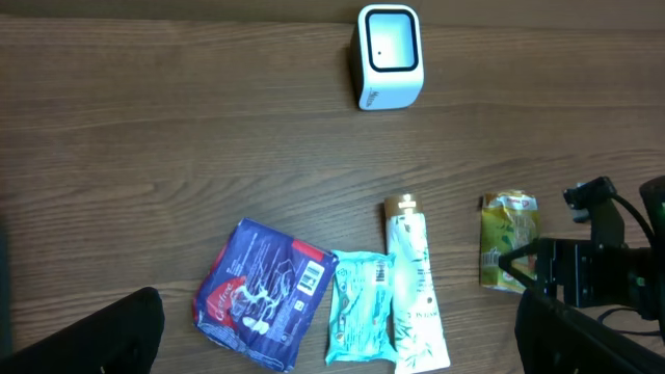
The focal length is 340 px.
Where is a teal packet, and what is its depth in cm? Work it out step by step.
Position in the image: (364, 281)
Edge pixels: (331, 307), (390, 307)
Size in the image = 390 - 331 = 59 px
True size ≈ 6.9 cm
Distance from the camera = focal length * true size / size in the image = 340 * 6.9 / 59 = 39.8 cm
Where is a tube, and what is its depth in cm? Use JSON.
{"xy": [421, 347], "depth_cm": 39.1}
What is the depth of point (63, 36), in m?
0.457
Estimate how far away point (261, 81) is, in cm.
49.0
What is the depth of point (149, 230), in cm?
40.2
